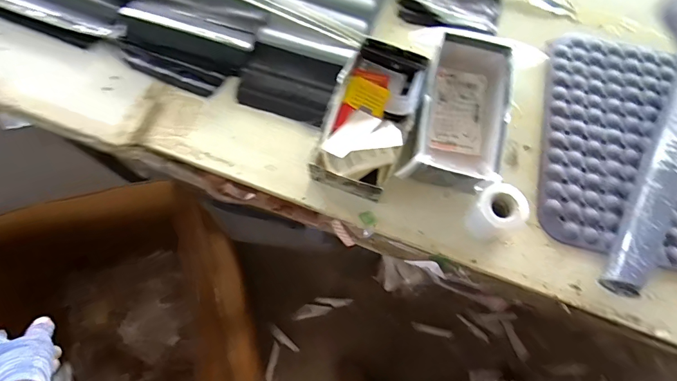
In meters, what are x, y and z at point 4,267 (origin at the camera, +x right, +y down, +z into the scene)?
(-0.814, 0.187, 0.951)

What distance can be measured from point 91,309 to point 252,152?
89.4 centimetres

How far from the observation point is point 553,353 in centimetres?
124.6

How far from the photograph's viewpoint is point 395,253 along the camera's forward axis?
549 mm

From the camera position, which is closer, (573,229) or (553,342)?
(573,229)

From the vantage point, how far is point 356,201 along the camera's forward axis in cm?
55.0

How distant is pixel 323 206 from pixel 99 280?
922mm

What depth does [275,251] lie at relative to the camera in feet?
4.279

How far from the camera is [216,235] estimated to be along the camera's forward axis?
1.017 m

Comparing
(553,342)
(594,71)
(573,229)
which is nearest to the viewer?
(573,229)

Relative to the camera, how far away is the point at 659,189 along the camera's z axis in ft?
1.679

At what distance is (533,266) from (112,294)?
1.143 m

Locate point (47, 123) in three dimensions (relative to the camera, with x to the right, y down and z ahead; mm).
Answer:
(-413, -95, 555)

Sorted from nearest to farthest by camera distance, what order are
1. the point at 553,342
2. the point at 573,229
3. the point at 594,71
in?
the point at 573,229, the point at 594,71, the point at 553,342

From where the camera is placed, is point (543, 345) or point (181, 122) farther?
point (543, 345)

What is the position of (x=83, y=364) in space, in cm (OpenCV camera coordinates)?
(-70.3, 48.0, 108.2)

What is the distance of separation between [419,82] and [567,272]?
1.066ft

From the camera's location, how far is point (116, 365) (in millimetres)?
1131

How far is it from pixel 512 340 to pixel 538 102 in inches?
37.67

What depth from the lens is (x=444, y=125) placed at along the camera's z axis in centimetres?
58.3

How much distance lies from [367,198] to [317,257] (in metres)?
0.813

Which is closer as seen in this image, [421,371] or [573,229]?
[573,229]

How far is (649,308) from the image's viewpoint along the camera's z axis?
1.685 ft
